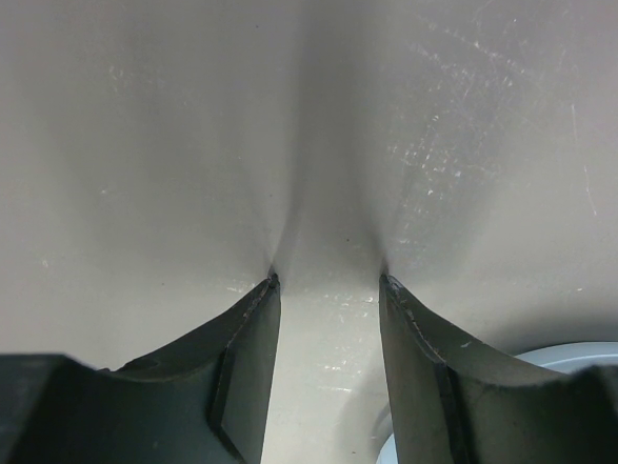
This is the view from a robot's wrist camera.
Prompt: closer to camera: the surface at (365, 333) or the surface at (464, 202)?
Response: The surface at (464, 202), it seems.

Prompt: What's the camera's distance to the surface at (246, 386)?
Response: I'd estimate 9.7 cm.

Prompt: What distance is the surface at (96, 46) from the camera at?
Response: Roughly 10.1 cm from the viewpoint.

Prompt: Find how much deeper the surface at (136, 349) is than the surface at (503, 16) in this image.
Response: It's 7.9 cm farther away.

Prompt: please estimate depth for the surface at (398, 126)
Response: Maybe 11.3 cm.

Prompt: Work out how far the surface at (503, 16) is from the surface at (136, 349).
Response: Around 17.5 cm.

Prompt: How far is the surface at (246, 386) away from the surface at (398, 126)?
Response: Straight line: 7.8 cm.

